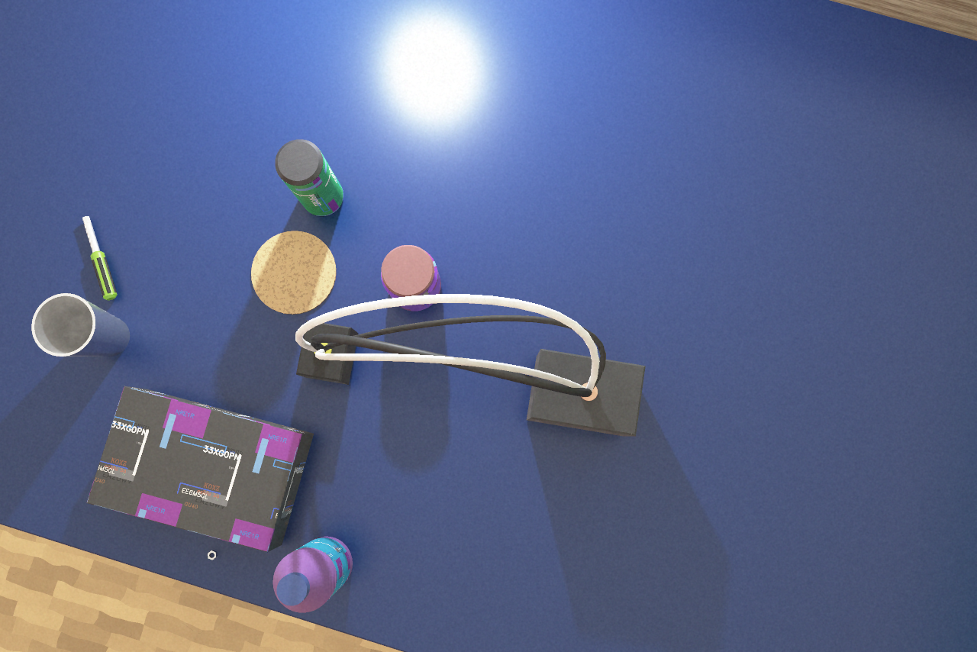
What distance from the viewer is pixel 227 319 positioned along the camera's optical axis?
1.005 meters

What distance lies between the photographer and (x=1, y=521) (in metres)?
0.973

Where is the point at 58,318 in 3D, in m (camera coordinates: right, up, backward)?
(-0.491, 0.008, -0.931)

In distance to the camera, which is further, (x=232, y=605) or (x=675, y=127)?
(x=232, y=605)

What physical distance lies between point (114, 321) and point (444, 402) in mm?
400

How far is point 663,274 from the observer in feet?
3.318

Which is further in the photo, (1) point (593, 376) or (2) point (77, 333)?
(2) point (77, 333)

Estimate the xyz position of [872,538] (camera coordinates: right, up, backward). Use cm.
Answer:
(45.5, -25.2, -96.7)

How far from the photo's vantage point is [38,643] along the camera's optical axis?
1.601 meters

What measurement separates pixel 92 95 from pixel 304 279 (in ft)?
1.212

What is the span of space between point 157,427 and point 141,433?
19 millimetres

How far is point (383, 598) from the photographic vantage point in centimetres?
96.0

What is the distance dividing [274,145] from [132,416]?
0.374 metres

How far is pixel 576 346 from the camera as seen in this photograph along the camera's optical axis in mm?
999

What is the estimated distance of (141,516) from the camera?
2.985ft

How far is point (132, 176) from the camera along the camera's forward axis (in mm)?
1030

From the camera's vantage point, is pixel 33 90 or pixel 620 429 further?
pixel 33 90
